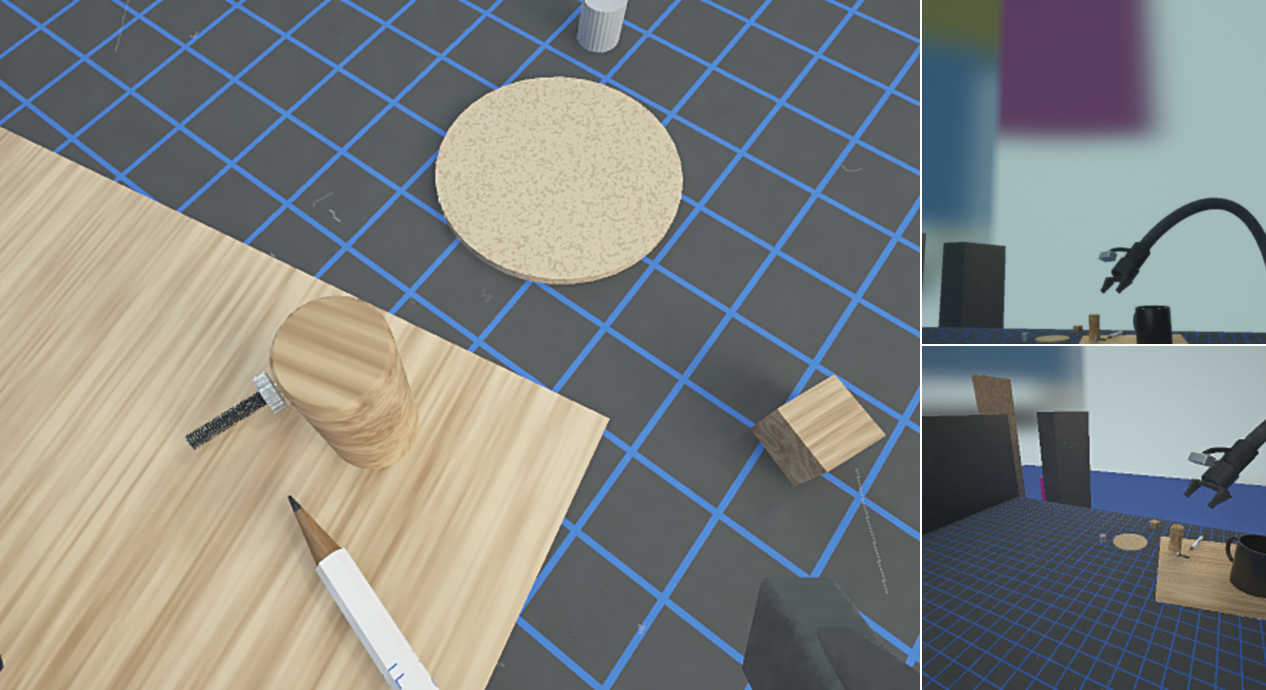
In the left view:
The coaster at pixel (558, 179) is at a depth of 0.250 metres.
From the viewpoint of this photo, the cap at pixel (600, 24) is 0.266 metres away.
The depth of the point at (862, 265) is 0.235 metres.
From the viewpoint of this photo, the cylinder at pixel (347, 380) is 0.154 metres away.
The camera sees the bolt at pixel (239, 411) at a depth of 0.212 metres.
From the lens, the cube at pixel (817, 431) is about 0.191 metres away.
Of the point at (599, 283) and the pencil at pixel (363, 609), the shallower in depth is the pencil at pixel (363, 609).
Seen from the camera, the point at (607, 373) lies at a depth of 0.223 metres.
